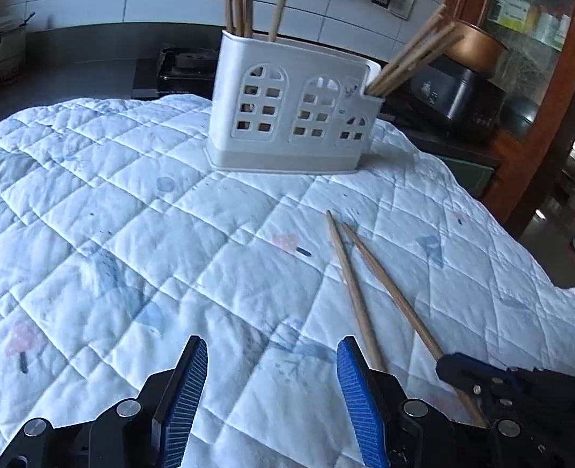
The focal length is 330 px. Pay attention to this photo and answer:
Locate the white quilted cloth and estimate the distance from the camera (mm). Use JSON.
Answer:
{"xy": [81, 263], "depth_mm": 203}

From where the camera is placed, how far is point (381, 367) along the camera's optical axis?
196 mm

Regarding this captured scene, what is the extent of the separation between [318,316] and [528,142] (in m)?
1.11

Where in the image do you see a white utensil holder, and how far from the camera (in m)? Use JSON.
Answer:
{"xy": [294, 117], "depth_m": 0.333}

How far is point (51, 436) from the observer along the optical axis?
5.5 centimetres

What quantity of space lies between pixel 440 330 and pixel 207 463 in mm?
200

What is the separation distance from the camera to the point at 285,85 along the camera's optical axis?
304mm

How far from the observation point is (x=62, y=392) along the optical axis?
0.13 meters

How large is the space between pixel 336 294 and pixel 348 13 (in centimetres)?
114.7

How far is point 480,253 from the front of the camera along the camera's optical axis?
355 millimetres

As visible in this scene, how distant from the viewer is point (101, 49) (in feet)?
2.51

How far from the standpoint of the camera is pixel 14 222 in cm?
21.3

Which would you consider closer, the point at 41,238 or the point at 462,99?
the point at 41,238

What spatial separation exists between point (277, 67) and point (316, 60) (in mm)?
41

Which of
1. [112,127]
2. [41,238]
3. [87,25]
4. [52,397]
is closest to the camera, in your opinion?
[52,397]

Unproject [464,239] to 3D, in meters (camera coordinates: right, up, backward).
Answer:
(0.223, -0.003, -0.374)

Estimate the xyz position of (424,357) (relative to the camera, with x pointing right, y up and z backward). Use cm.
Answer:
(10.0, -8.7, -21.4)

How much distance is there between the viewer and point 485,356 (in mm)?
228

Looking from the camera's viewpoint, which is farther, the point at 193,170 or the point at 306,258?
the point at 193,170

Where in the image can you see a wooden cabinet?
[536, 21]

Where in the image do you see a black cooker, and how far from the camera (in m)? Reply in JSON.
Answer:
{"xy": [456, 96], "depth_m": 0.863}
